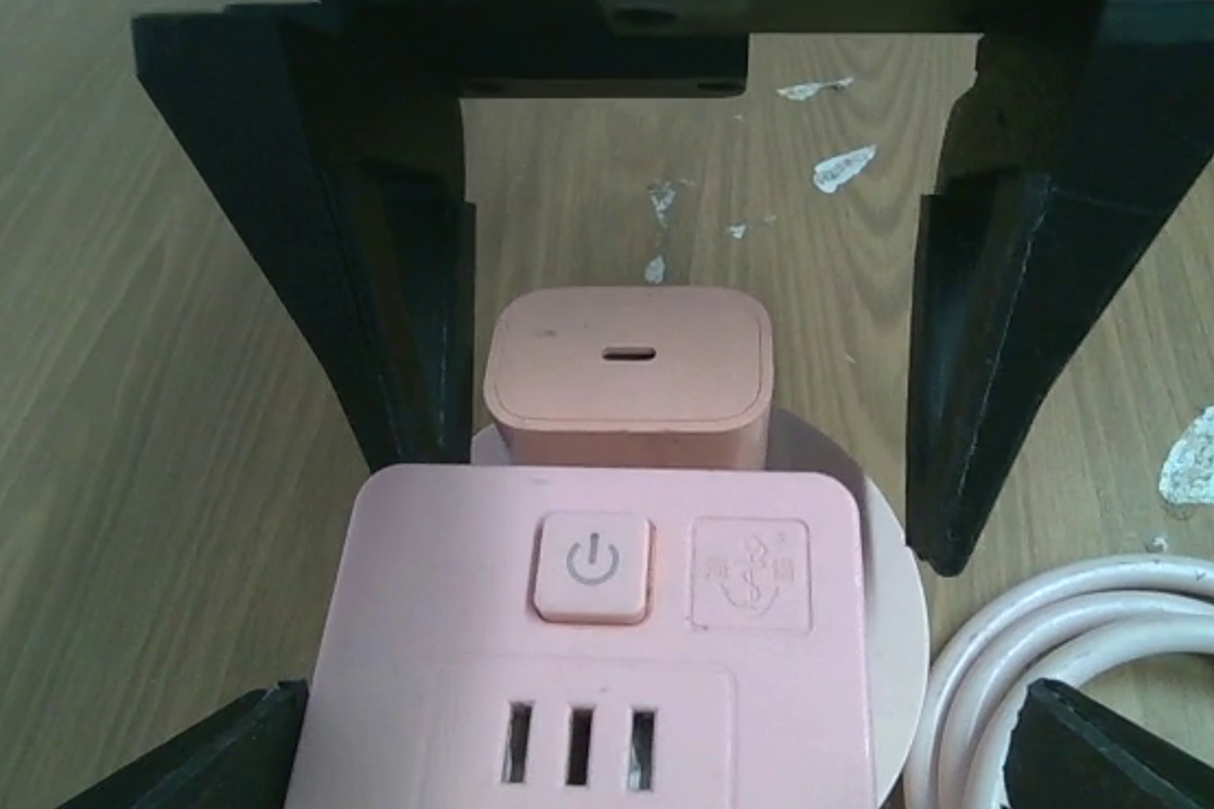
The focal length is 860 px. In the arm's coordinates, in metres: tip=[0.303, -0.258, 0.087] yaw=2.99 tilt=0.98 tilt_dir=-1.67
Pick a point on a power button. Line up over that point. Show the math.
Power button: pixel (593, 554)
Going straight down, the gripper lands at: (657, 740)
Error right in the image ≈ -0.006 m
Error up in the image ≈ 0.017 m
Image right, in the arm's axes = (cos(yaw), sin(yaw)) = (cos(2.99), sin(2.99)) = (-0.989, 0.151)
Image up, in the arm's axes = (-sin(yaw), cos(yaw)) = (-0.151, -0.989)
Move = error right × image right + error up × image up = -0.006 × (-0.989, 0.151) + 0.017 × (-0.151, -0.989) = (0.003, -0.018) m
Goal = tip + move = (0.303, -0.258) + (0.003, -0.018) = (0.306, -0.276) m
Distance to move = √(0.003² + (-0.018)²) = 0.018 m
Lined up before the move (within 0.02 m)? 0.018 < 0.02, so yes
